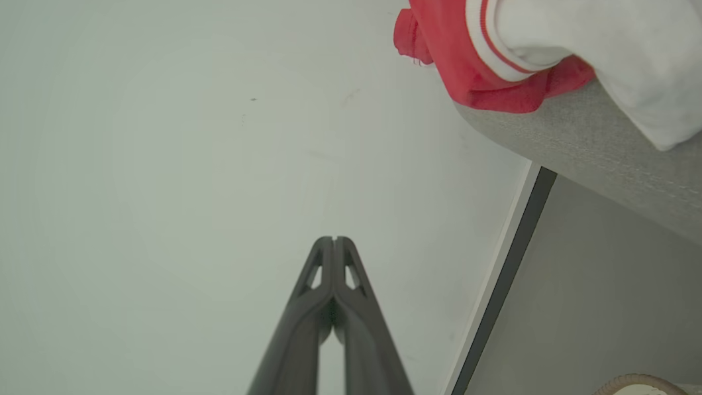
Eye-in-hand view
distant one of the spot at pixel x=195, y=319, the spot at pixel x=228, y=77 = the spot at pixel x=195, y=319
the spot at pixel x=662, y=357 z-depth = 42 cm
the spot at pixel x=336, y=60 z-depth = 54 cm
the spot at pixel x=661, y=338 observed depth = 43 cm
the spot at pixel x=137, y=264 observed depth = 62 cm
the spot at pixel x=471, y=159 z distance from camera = 62 cm
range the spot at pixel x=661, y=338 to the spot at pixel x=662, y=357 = 3 cm
